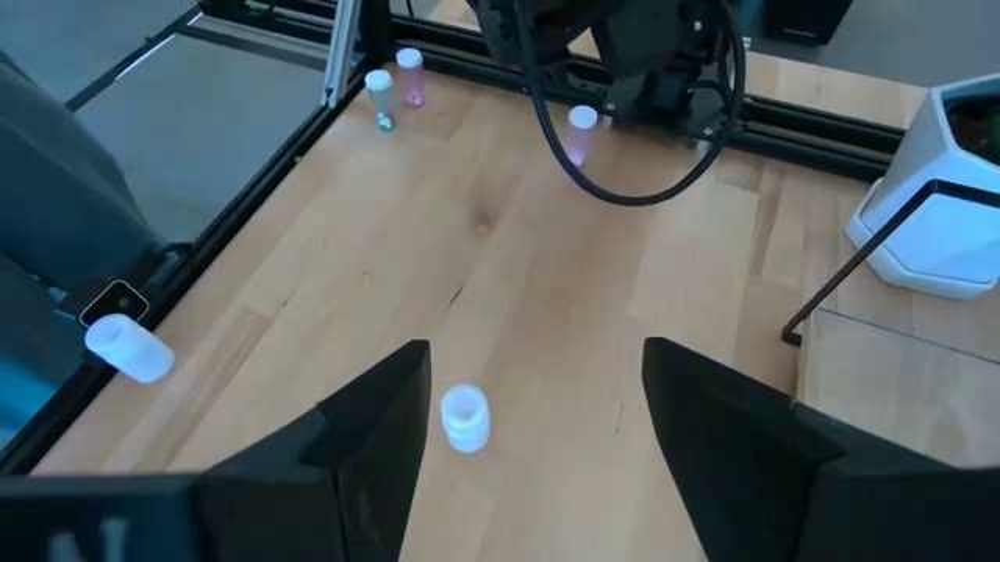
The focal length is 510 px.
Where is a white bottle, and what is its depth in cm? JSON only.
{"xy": [119, 341], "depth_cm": 37.2}
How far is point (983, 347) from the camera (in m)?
0.422
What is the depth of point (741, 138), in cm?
55.1
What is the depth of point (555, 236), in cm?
49.4
